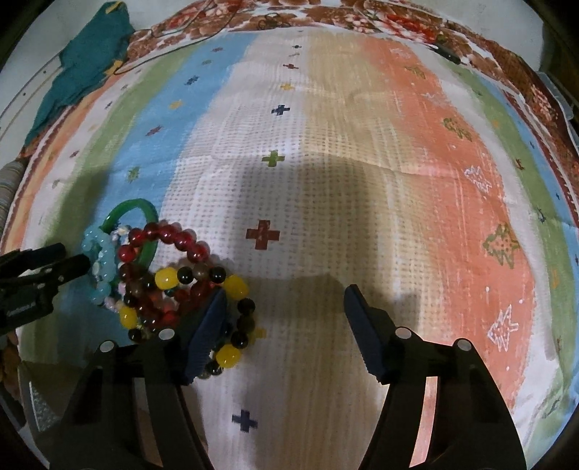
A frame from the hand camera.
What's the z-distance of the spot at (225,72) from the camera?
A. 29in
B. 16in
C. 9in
C.
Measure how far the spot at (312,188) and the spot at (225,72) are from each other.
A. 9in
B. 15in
A.
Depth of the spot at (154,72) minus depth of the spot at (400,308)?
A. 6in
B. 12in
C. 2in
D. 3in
A.
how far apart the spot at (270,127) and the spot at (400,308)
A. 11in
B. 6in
B.
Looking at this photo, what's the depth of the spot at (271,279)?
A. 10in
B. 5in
B.
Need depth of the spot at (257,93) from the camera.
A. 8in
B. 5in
A.
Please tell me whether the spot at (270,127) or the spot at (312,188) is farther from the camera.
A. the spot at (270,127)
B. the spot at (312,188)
A.
